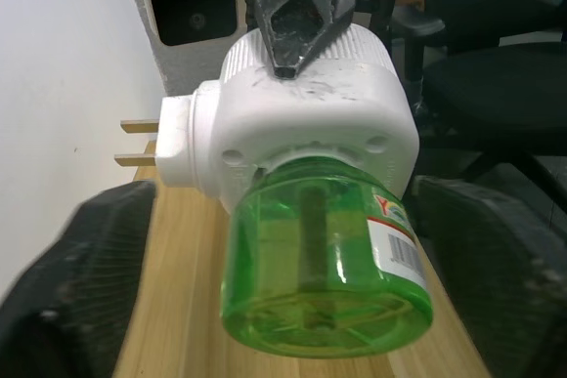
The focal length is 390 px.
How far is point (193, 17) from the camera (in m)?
0.184
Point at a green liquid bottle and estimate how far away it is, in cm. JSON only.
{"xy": [328, 265], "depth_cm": 6.7}
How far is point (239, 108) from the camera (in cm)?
8.9
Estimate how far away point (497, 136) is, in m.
0.850
